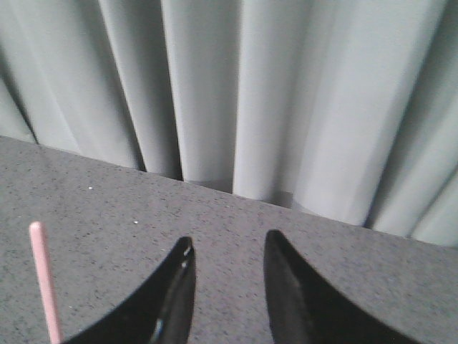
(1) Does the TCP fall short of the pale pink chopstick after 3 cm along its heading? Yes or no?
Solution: yes
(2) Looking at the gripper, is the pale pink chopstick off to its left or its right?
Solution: left
